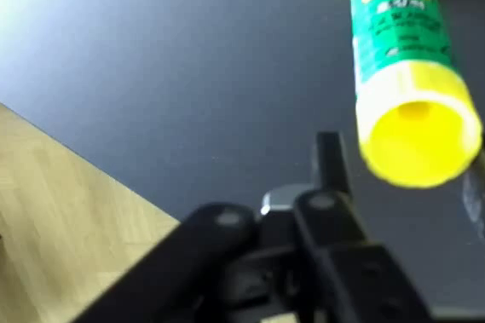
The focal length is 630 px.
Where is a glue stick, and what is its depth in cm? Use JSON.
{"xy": [419, 128], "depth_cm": 17.0}
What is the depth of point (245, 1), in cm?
27.0
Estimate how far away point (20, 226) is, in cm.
134.6
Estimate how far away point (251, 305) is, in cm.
11.9
